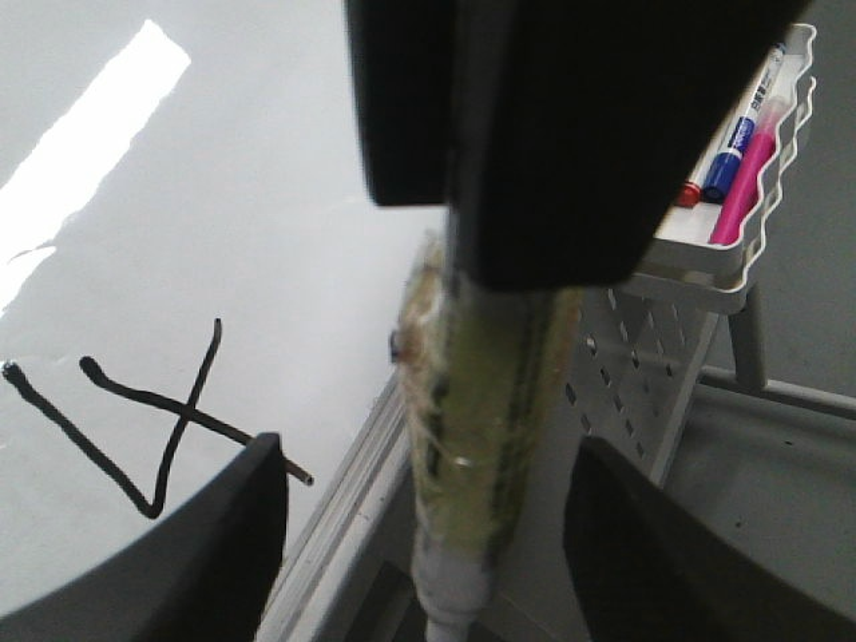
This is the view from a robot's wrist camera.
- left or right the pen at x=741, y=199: Right
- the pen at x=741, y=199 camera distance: 0.413 metres
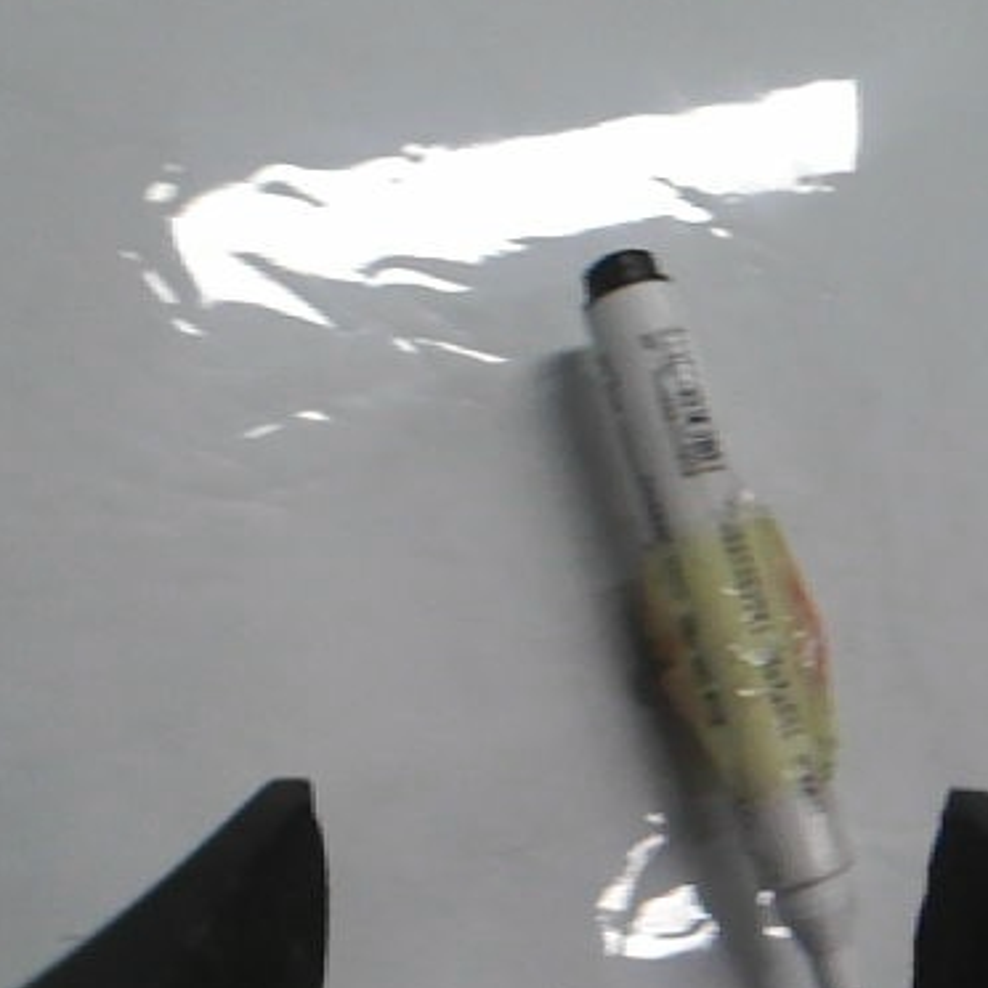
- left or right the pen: Right
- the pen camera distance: 0.203 metres
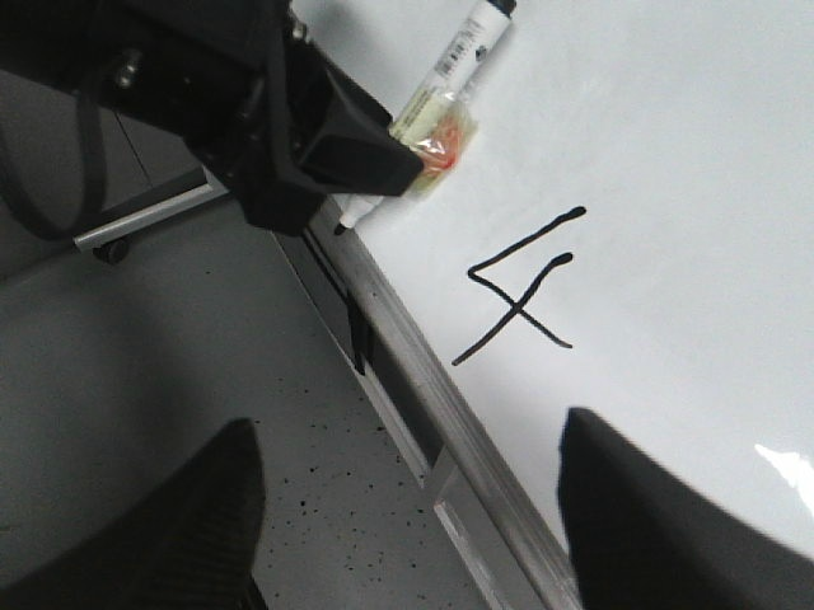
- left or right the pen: Right
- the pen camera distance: 0.253 metres
